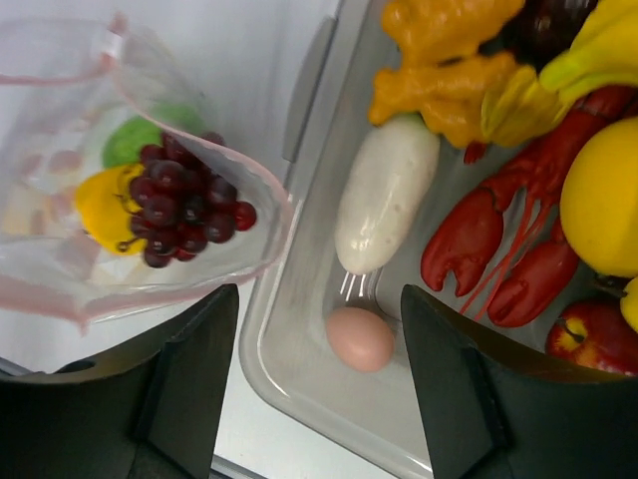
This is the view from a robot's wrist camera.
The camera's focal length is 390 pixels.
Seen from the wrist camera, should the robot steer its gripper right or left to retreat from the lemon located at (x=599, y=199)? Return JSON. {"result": "left"}
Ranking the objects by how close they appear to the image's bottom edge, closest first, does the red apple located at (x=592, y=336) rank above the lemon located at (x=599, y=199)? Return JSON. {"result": "yes"}
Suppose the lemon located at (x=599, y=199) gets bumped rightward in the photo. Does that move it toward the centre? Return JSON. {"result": "no"}
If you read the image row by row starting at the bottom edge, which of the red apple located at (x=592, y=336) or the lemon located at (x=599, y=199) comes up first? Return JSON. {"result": "the red apple"}
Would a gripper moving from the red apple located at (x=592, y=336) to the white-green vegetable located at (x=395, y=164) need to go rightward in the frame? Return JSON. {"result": "no"}
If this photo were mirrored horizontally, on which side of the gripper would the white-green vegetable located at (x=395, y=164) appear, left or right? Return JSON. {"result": "left"}
